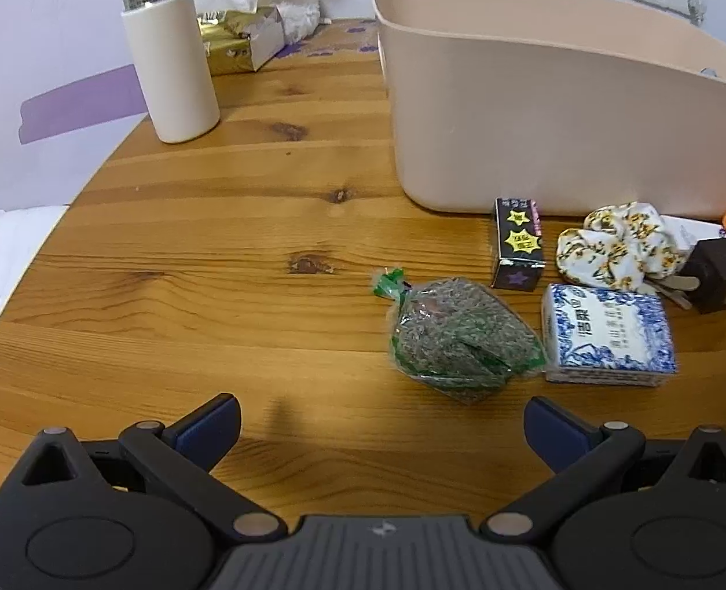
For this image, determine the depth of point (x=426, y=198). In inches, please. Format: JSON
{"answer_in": 9.8}
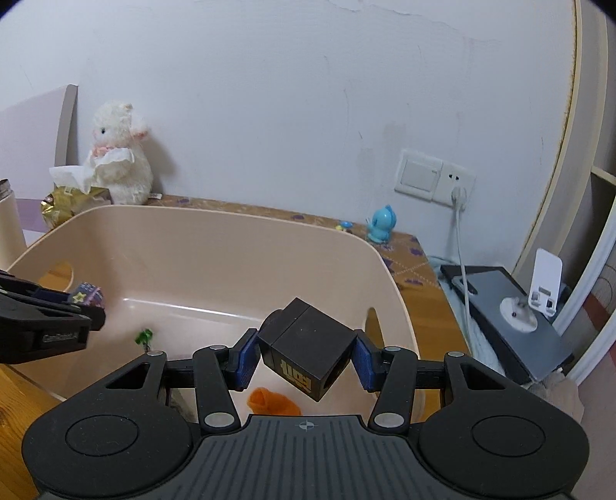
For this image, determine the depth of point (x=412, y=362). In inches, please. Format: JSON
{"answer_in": 3.4}
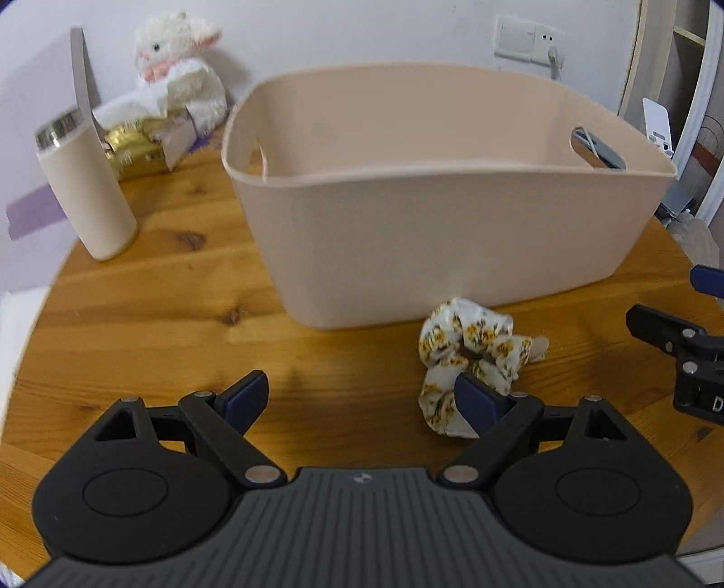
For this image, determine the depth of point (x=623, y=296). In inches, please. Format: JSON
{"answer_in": 8.9}
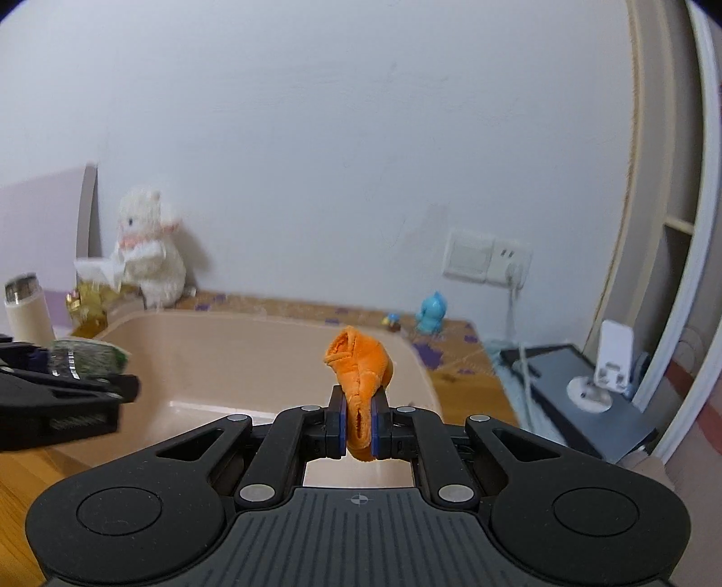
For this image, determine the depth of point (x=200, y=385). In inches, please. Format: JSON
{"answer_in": 13.5}
